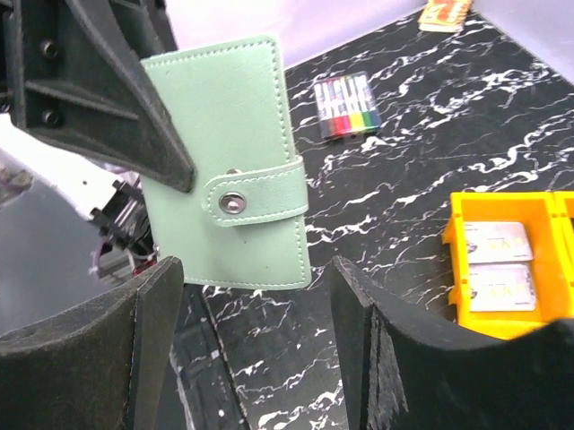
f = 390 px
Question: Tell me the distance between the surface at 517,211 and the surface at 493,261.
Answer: 7.4 cm

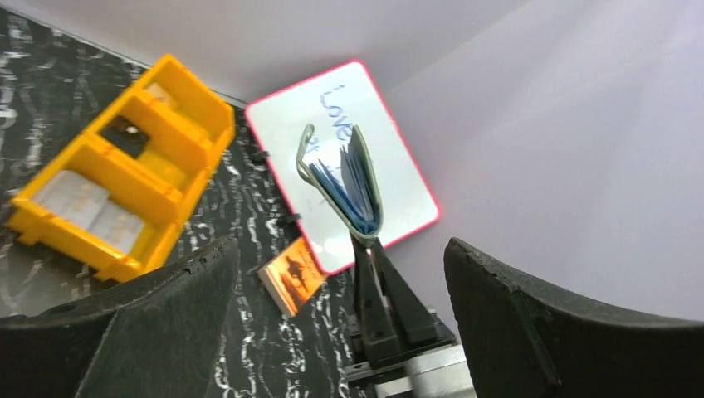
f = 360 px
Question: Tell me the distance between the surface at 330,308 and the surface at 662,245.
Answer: 61.1 cm

